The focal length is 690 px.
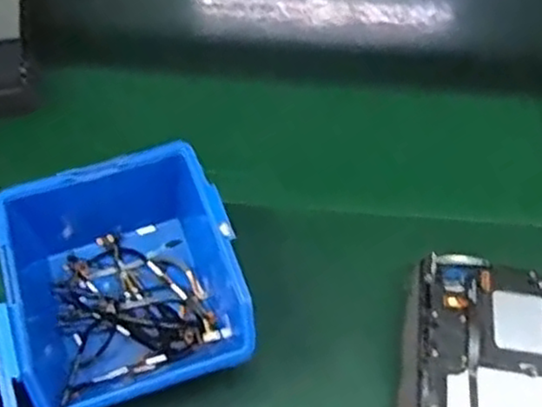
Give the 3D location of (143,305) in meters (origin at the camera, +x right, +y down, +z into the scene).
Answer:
(-0.075, 0.059, 0.409)

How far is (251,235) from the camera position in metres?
0.45

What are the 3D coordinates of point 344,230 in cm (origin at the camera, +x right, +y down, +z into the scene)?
(4.6, 1.6, 44.9)

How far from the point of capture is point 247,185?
0.47 metres

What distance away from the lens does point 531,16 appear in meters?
0.58

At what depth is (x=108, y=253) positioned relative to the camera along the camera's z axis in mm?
428

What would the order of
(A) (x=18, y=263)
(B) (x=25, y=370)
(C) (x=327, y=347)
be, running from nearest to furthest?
(B) (x=25, y=370), (A) (x=18, y=263), (C) (x=327, y=347)

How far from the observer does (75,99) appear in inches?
19.51

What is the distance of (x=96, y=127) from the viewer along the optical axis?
0.49 m

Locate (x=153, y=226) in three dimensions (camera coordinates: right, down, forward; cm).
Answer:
(-7.5, 1.4, 44.0)

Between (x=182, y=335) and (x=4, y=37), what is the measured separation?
0.27 metres

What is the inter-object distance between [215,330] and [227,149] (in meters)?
0.14

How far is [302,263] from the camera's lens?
442mm

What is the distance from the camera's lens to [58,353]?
1.242 feet

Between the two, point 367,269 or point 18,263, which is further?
point 367,269

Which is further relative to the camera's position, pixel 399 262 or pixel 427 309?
pixel 399 262

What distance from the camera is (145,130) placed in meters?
0.49

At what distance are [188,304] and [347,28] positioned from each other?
0.946ft

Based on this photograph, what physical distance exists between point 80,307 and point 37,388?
3.03 inches

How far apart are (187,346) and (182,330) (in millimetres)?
12

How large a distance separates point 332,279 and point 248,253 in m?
0.05

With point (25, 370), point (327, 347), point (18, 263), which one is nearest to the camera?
point (25, 370)

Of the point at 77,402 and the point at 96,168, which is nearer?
the point at 77,402
